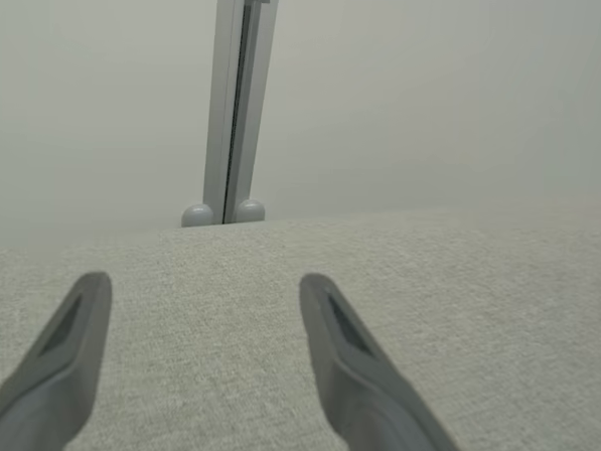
Say which is nearer to the lens: the spot at pixel (207,370) or the grey metal post at (238,58). Format: JSON
Answer:
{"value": "spot at pixel (207,370)"}
Pick the nearer of the spot at pixel (2,274) and the spot at pixel (261,8). Format: JSON
Answer:
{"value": "spot at pixel (2,274)"}
how far between the spot at pixel (207,370) and the grey metal post at (238,58)
Measure in cm. Format: JSON
Answer:
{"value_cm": 42.0}
Which one's nearer, the spot at pixel (494,126) or the spot at pixel (10,296)? Format: JSON
Answer:
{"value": "spot at pixel (10,296)"}
At what distance from the camera does the spot at pixel (4,174) appear (cm)? Format: JSON
Answer:
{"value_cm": 46.2}
Is distance camera to the spot at pixel (179,13) smaller than 70 cm? Format: JSON
Answer:
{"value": true}
